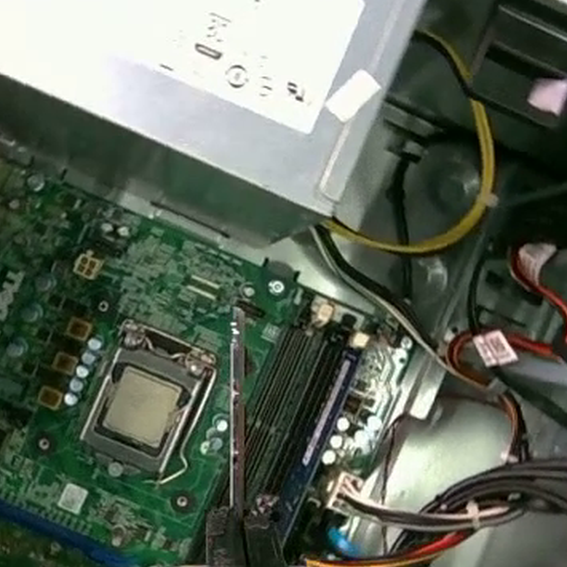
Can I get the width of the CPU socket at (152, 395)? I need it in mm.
My estimate is 50 millimeters.
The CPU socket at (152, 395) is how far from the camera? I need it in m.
0.315 meters from the camera.
